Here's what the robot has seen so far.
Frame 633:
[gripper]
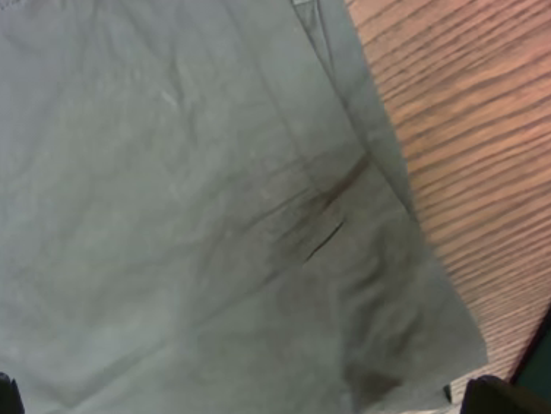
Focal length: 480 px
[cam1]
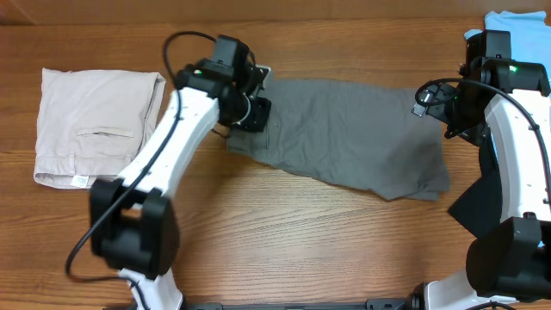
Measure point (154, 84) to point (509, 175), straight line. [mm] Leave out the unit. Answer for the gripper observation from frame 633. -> 192
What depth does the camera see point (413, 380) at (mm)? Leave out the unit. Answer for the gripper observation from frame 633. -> 253
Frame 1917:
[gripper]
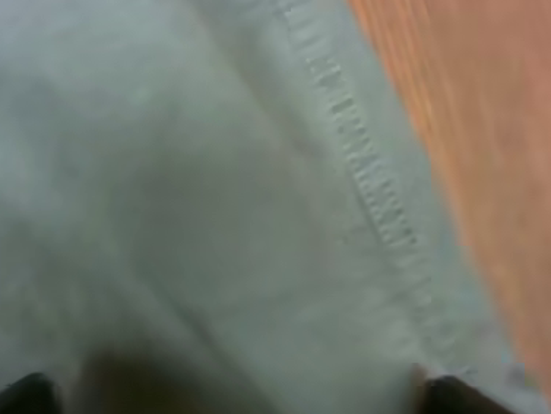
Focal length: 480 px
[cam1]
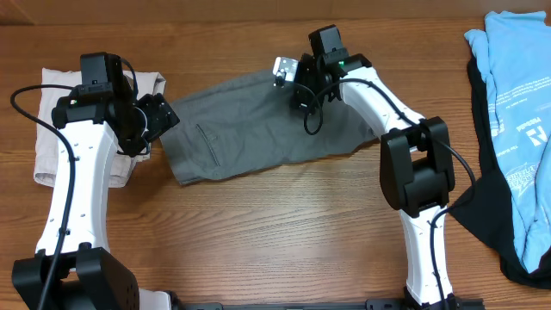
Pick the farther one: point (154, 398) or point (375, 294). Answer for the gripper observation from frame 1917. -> point (375, 294)
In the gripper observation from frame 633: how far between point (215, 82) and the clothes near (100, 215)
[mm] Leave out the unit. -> 99
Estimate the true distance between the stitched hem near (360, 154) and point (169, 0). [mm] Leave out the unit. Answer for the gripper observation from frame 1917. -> 74
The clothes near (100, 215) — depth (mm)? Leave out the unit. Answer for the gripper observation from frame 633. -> 265
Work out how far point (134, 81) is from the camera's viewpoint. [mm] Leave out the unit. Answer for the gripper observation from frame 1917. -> 133
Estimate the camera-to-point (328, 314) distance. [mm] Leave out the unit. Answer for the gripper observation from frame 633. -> 257
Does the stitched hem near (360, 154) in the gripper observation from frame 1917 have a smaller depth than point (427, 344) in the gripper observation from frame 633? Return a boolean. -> true
